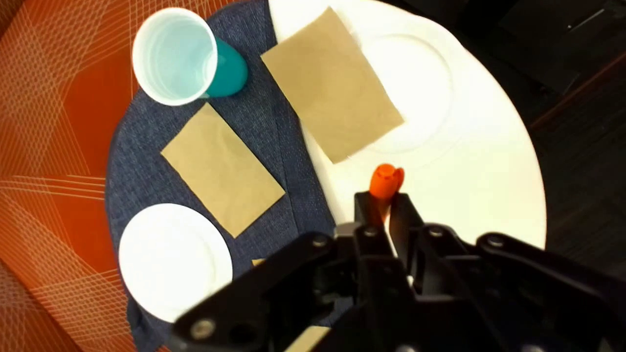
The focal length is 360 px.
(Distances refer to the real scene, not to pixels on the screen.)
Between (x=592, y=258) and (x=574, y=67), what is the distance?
1.908 ft

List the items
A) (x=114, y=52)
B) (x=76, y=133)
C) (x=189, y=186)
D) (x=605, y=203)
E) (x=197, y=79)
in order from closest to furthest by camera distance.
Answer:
(x=197, y=79) → (x=189, y=186) → (x=114, y=52) → (x=76, y=133) → (x=605, y=203)

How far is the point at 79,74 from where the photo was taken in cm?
83.6

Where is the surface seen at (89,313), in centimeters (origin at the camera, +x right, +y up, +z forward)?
(-59.0, -35.7, 93.6)

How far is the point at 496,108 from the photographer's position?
0.413m

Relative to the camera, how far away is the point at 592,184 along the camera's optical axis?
107.2 cm

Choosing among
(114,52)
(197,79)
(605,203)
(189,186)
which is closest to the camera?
(197,79)

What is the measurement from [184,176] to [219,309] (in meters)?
0.456

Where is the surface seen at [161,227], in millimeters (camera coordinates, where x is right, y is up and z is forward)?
(-230, -75, 533)

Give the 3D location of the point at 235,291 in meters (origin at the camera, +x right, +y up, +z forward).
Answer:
(-0.021, -0.031, 0.096)

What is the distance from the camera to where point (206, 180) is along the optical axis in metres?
0.504

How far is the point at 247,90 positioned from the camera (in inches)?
18.68

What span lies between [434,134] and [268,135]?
0.688 feet

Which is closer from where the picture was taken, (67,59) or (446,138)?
(446,138)

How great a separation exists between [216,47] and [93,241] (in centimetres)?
76.9

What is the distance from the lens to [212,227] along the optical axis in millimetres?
515

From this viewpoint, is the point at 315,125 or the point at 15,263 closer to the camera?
the point at 315,125

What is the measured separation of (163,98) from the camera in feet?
1.257

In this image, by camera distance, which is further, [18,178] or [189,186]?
[18,178]

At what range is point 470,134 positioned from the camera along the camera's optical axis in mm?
424

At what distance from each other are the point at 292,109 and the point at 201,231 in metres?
0.224

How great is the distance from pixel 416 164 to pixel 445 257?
34.9 centimetres

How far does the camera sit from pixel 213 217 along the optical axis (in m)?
0.514
